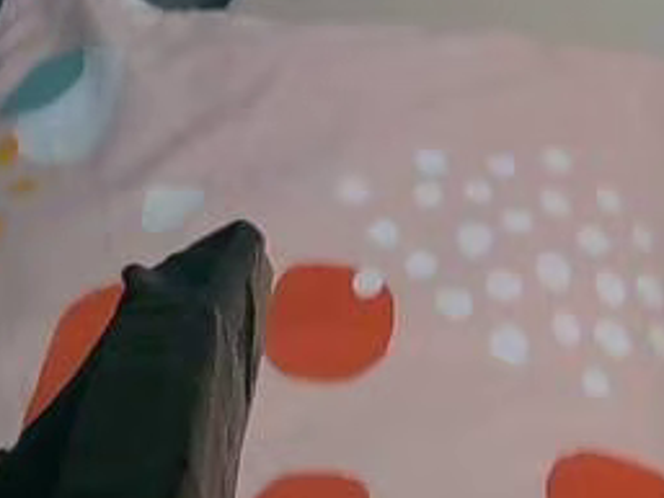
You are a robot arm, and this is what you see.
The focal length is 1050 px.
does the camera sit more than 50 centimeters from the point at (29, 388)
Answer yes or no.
no
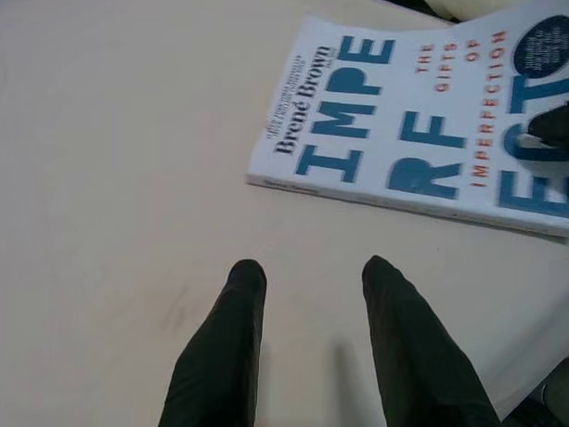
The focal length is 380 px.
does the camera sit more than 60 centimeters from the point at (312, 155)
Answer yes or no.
no
